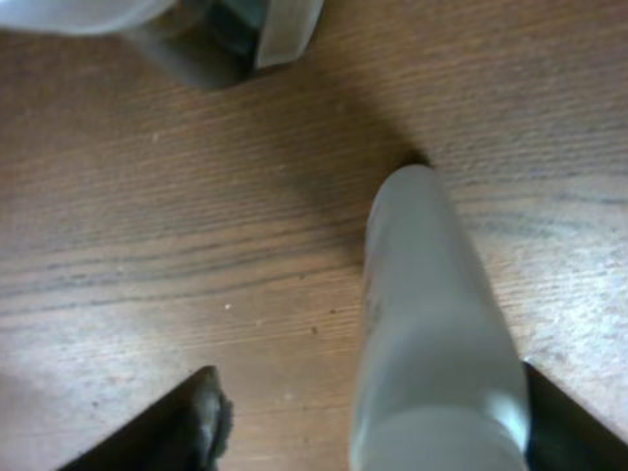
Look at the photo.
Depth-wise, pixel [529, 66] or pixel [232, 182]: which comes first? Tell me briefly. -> Pixel [529, 66], I think.
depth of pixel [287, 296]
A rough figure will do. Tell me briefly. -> Depth: 18 centimetres.
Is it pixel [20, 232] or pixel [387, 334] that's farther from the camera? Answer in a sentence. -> I think pixel [20, 232].
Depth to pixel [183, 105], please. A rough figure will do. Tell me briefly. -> About 15 centimetres from the camera.
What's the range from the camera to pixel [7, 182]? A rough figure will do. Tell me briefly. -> 18 centimetres or so.
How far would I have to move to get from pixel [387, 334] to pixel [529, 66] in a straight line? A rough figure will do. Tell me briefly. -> Close to 10 centimetres.
